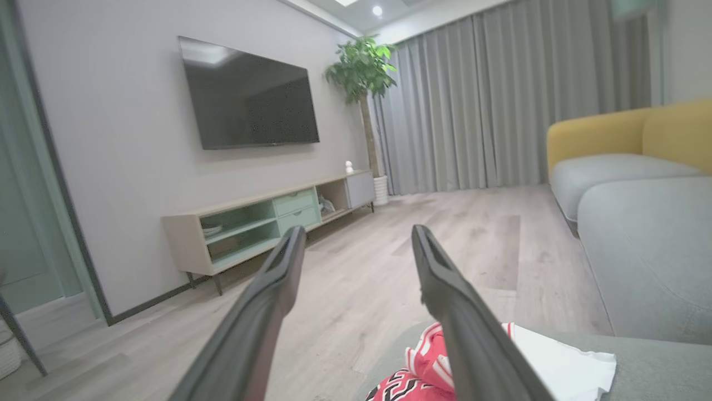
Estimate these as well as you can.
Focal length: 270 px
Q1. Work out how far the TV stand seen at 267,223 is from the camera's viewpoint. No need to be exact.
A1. 2.0 m.

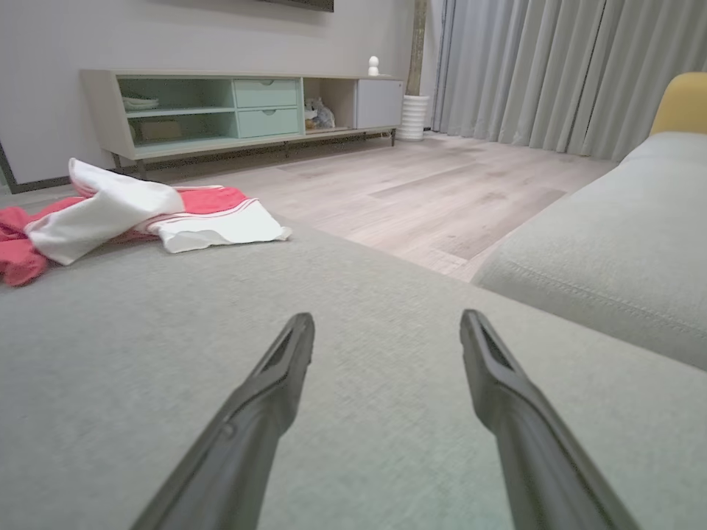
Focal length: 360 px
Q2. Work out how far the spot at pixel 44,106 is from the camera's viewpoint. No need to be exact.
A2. 1.8 m.

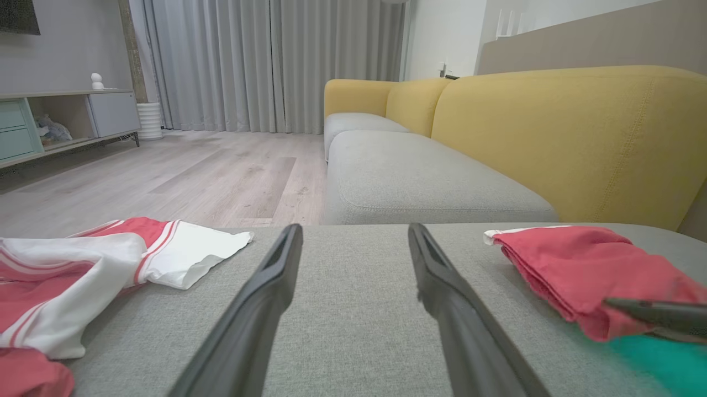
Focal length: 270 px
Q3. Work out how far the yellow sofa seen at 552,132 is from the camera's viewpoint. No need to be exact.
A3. 0.7 m.

